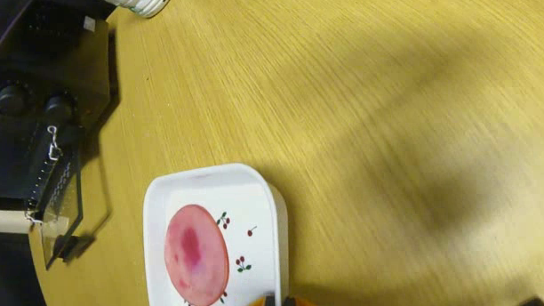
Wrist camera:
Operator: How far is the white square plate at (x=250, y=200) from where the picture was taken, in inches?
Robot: 7.0
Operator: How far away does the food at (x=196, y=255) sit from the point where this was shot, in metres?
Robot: 0.196
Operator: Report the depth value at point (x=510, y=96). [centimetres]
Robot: 12.9
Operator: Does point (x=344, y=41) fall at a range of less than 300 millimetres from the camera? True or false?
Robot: true
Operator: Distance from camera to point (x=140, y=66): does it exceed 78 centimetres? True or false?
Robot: false
